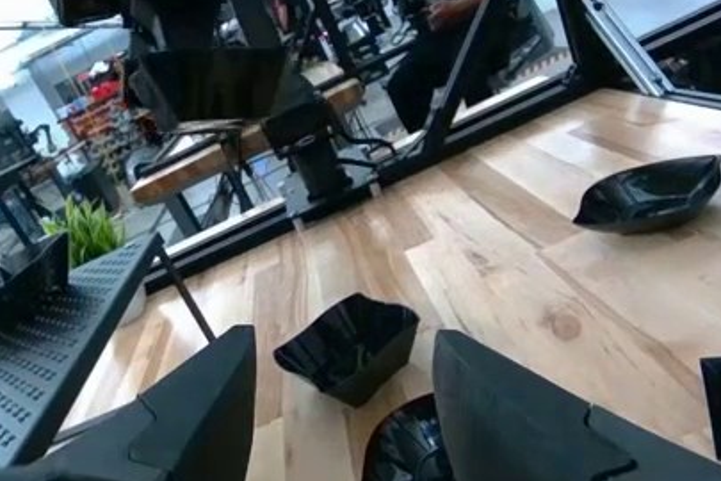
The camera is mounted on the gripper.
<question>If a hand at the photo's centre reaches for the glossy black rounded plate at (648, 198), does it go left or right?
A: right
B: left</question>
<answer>A</answer>
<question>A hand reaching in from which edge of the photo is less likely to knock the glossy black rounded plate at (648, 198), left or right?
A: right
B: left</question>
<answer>B</answer>
